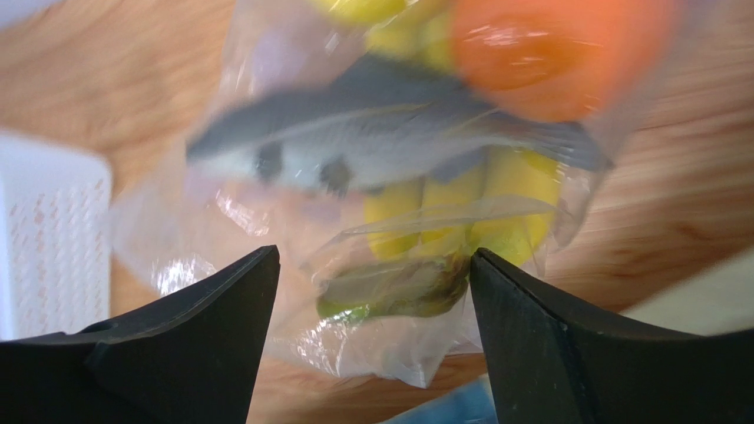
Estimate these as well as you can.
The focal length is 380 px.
**What lateral offset do the fingertips have to make up to be aligned with the orange?
(A) 4.0 inches to the left
(B) 4.0 inches to the right**
(B)

**How far ahead of the fingertips, in the direction they point, is the orange?
(A) 4.6 inches
(B) 9.4 inches**
(A)

